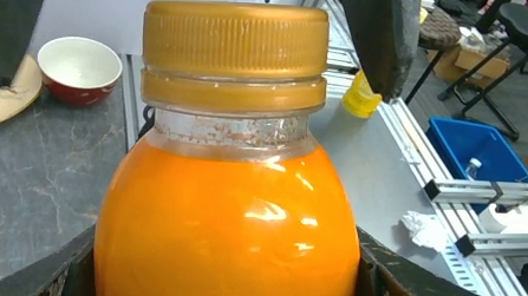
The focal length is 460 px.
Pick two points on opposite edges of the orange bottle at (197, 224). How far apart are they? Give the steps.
Physical size ≈ 5.5 cm
Edges: (98, 224), (353, 224)
Apparent size = 353 - 98 = 255 px
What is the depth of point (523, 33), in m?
2.313
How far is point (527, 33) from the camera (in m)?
2.315
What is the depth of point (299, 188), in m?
0.092
